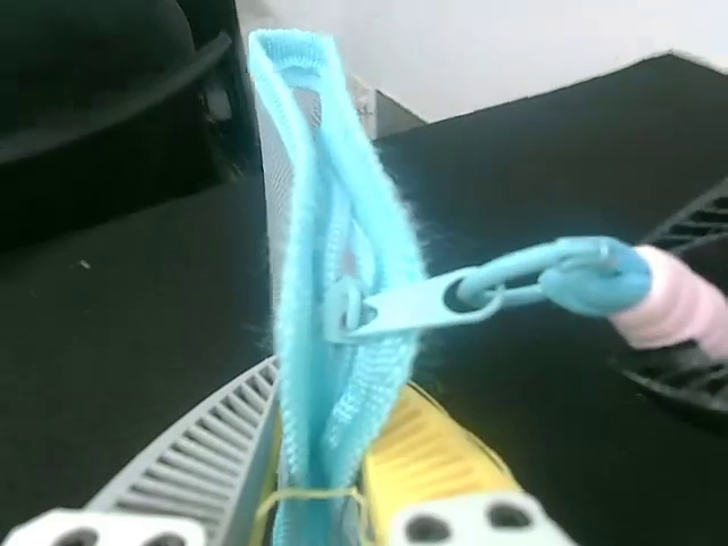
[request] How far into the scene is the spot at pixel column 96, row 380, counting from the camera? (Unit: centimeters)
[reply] The depth is 34.7 centimeters.
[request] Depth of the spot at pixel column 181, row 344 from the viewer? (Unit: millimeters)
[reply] Its depth is about 364 millimeters.
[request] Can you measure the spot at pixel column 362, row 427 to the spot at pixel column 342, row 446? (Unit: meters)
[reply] About 0.006 meters.
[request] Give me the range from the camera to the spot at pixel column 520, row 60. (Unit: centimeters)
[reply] Depth: 86.4 centimeters.
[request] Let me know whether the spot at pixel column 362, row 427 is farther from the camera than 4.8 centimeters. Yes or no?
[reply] yes
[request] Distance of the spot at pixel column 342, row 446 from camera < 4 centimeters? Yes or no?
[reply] no
